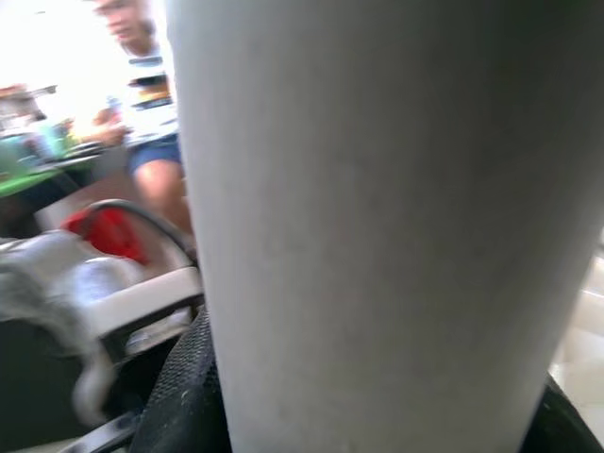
Let me know the depth of pixel <334, 395>.
A: 5.5 cm
B: 9.8 cm
A
What's the z-distance of pixel <452, 364> from the camera?
A: 5.1 cm
B: 8.8 cm
A
Along the viewing direction, how far away is pixel <377, 307>?
A: 2.2 cm
B: 4.7 cm
B
What's the length of the vector from pixel <361, 421> to pixel <377, 307>?
2.0 cm
How far away does pixel <361, 421> sit from the point where this was shot?
A: 8.1 cm
B: 5.6 cm
C: 17.5 cm
D: 11.9 cm
B
